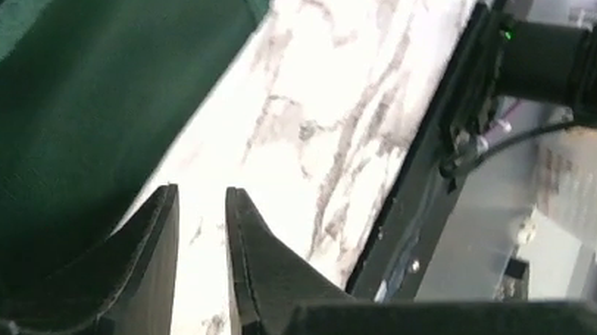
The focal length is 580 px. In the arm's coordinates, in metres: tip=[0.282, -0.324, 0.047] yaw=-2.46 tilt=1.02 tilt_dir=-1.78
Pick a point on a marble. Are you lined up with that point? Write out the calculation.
Marble: pixel (308, 124)
Going straight down, the gripper lands at: (120, 172)
Error right in the picture ≈ 0.107 m
Error up in the picture ≈ -0.012 m, after correcting for the viewing angle (in raw pixels, the point is above the landing spot)
Picture right, in the arm's axes = (cos(yaw), sin(yaw)) = (cos(-2.46), sin(-2.46)) = (-0.777, -0.630)
Picture up, in the arm's axes = (-sin(yaw), cos(yaw)) = (0.630, -0.777)
Move = error right × picture right + error up × picture up = 0.107 × (-0.777, -0.630) + (-0.012) × (0.630, -0.777) = (-0.091, -0.058) m
Goal = tip + move = (0.282, -0.324) + (-0.091, -0.058) = (0.191, -0.382) m
Length of the move = √((-0.091)² + (-0.058)²) = 0.108 m
Lined up (within 0.02 m)? 0.108 ≥ 0.02, so no
